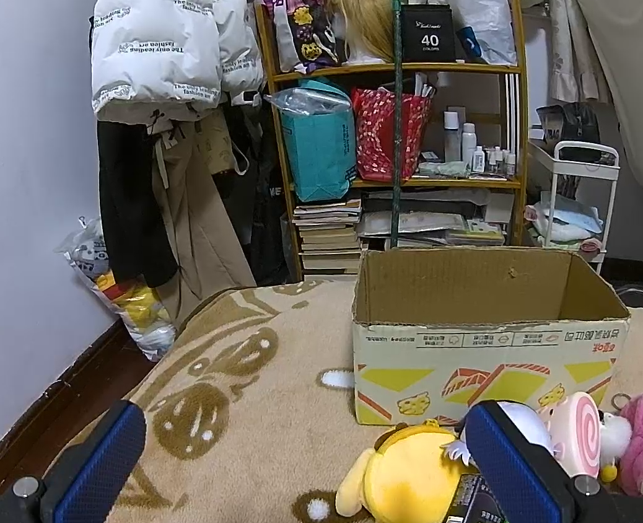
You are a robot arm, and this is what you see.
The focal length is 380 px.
Is it more than 400 millimeters from the camera to the pink swirl cushion at 581,435? (Y/N) N
Estimate the camera's range to the open cardboard box at 487,351. 268 millimeters
Does the wooden shelf at 435,183 appear deeper in the image than pixel 418,471? (Y/N) Y
What is the true 3D distance from the wooden shelf at 435,183 to the yellow plush at 405,484? 906 millimeters
Estimate, in the real 3D scene, the distance from the pink swirl cushion at 581,435 to the white jacket at 163,32. 888 millimeters
The yellow plush at 405,484: less than 500 millimeters from camera? (Y/N) Y
